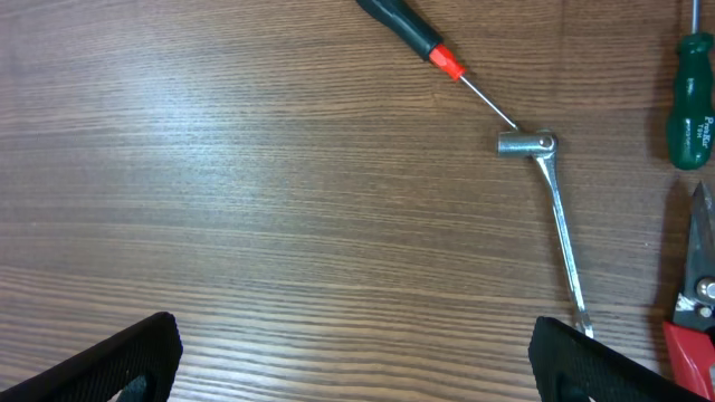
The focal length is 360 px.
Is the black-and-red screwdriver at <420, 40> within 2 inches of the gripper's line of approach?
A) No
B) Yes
A) No

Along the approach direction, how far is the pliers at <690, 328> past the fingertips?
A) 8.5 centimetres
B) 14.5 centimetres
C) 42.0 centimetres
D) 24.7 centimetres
A) 8.5 centimetres

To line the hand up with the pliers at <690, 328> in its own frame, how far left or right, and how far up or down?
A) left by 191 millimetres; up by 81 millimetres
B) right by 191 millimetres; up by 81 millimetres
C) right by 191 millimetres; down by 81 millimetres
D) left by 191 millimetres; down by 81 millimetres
C) right by 191 millimetres; down by 81 millimetres

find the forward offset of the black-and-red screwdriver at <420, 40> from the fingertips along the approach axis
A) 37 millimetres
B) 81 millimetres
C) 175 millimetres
C) 175 millimetres

